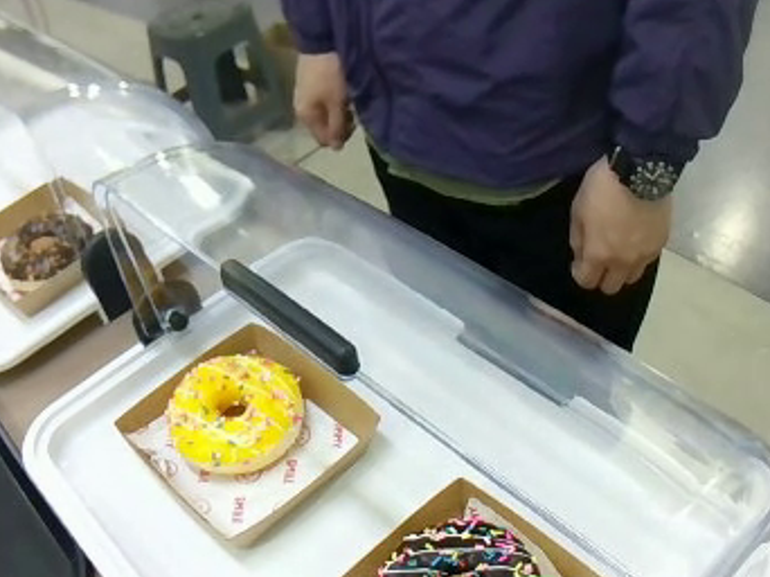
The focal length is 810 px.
Operator: Guess how far the yellow donut is from the lens. Use cm. No need to be exact. Answer in a sentence.
Robot: The estimated depth of the yellow donut from the camera is 56 cm.
Operator: How wide is the yellow donut from the gripper's point of view, in cm? No need to be exact. Answer in a sentence.
Robot: The width across the yellow donut works out to 9 cm.
